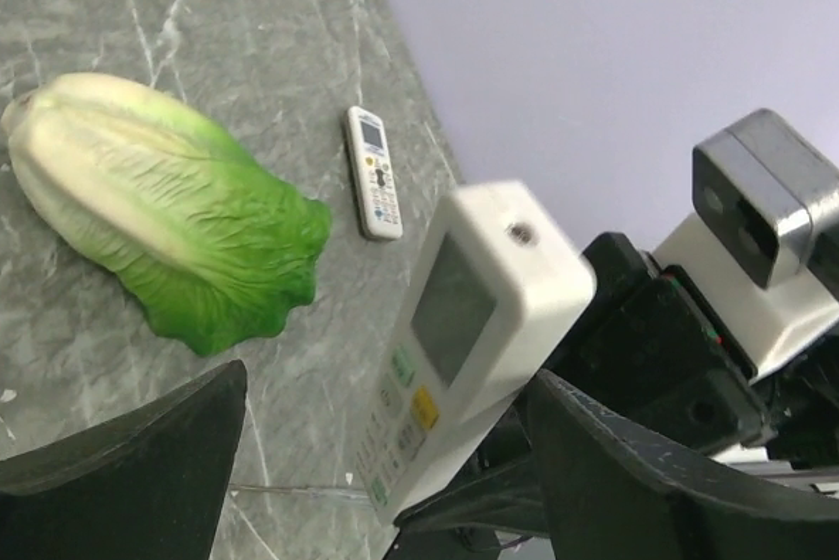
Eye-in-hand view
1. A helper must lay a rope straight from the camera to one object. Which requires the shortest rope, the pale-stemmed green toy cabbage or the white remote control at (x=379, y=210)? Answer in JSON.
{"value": "the pale-stemmed green toy cabbage"}
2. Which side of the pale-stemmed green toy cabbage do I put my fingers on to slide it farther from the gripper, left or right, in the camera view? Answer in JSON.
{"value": "right"}
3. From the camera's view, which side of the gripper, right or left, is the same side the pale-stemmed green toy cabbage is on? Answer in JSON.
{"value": "left"}
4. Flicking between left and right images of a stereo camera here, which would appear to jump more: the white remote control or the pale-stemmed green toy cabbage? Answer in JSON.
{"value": "the pale-stemmed green toy cabbage"}
